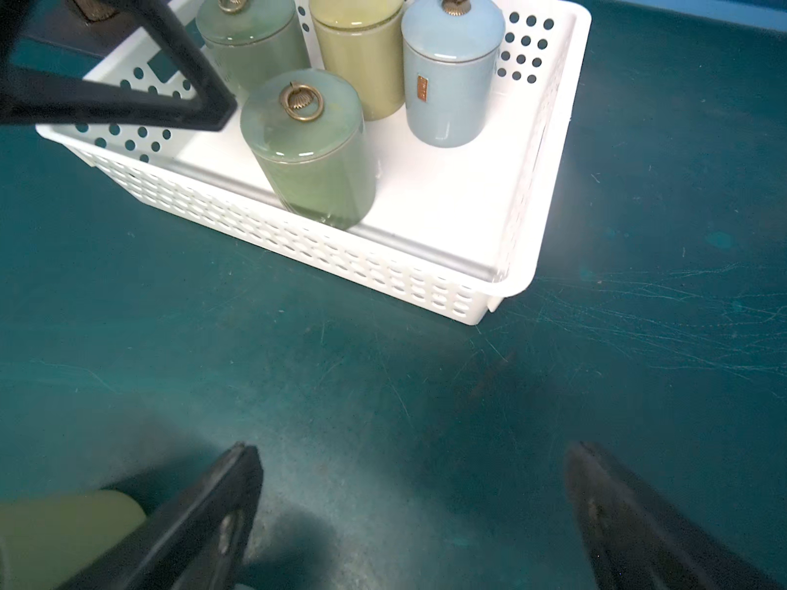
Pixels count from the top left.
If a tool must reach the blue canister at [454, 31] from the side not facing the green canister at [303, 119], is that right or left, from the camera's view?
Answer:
right
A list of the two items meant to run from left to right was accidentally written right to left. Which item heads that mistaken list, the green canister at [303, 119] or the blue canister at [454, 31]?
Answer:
the blue canister
